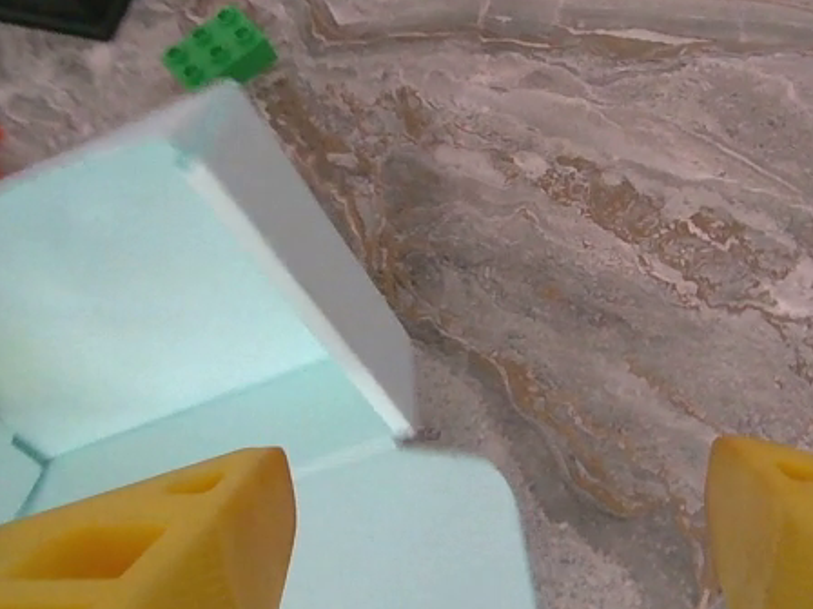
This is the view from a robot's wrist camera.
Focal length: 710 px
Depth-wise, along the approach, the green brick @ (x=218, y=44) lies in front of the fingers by 0.29 meters.
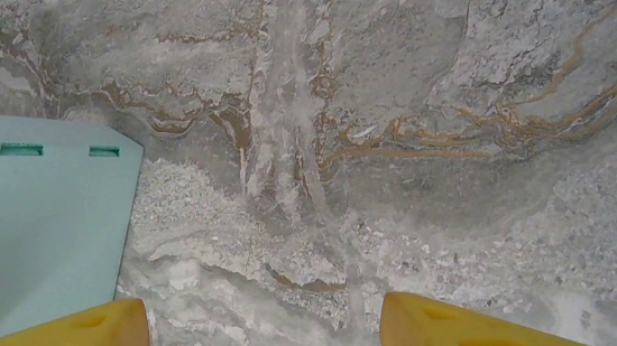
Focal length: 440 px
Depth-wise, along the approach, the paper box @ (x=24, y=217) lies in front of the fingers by 0.10 meters.
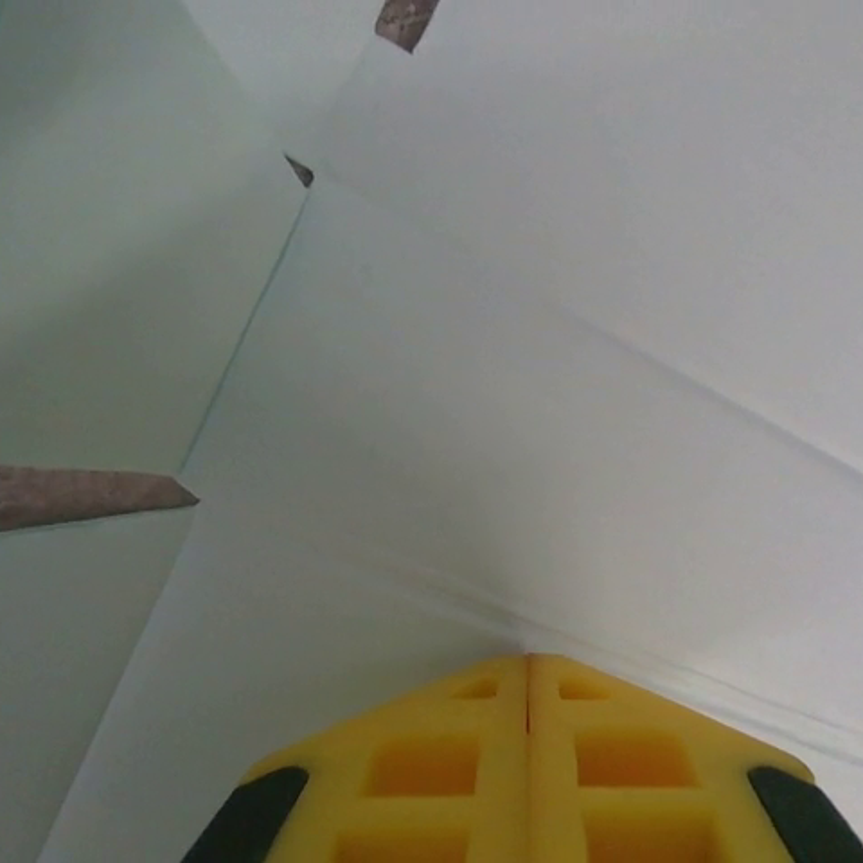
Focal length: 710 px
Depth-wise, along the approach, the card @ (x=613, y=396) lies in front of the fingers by 0.02 meters.
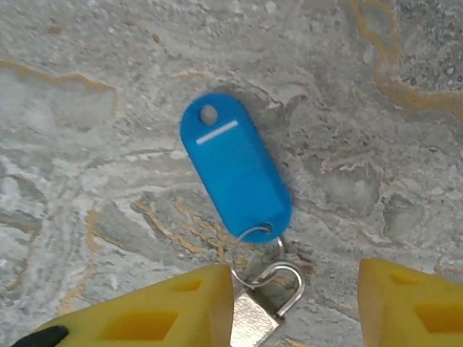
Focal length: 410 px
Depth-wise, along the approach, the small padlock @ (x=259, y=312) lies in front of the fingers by 0.02 meters.
